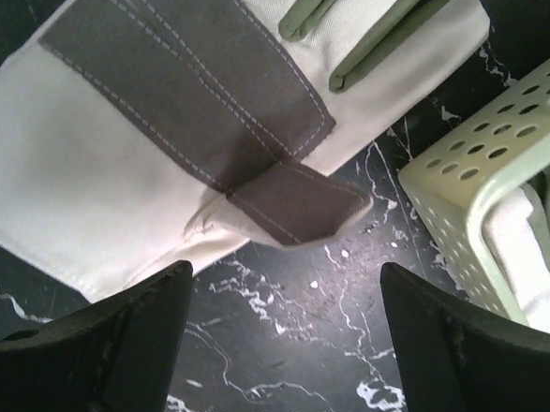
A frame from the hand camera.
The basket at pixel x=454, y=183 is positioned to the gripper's right.
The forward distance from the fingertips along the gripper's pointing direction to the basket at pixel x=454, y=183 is 31 millimeters.
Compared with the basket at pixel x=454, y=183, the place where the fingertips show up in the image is lower.
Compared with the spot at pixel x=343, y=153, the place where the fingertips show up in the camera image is lower.
